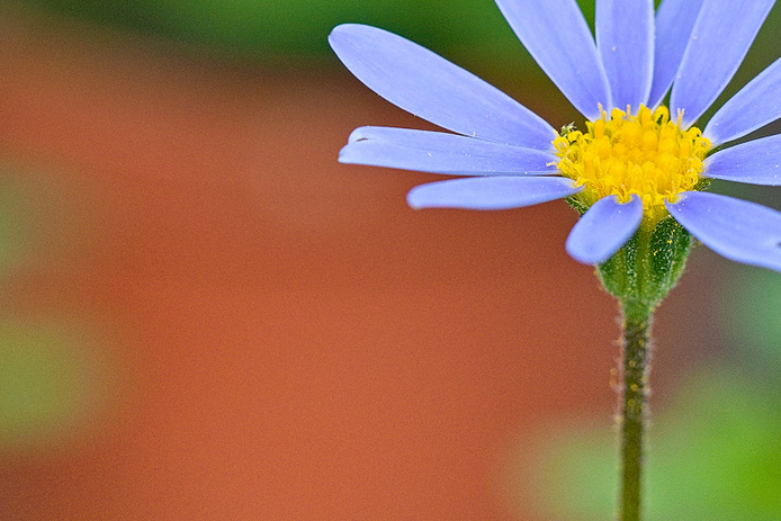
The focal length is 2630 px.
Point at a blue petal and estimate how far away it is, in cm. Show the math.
Position in the image: (434, 88)
Edges: (330, 36), (551, 143)
Size in the image = sqrt((551 - 330)^2 + (143 - 36)^2) = 246 px
Real size ≈ 1.4 cm
Depth = focal length * real size / size in the image = 2630 * 1.4 / 246 = 15.0 cm
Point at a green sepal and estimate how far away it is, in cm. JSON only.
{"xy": [645, 262], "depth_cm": 14.1}
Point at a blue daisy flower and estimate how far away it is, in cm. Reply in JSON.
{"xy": [636, 92], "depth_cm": 15.2}
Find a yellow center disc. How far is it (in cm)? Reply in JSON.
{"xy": [634, 158], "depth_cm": 14.7}
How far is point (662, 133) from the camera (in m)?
0.150
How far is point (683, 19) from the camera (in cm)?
15.4
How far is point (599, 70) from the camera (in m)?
0.154
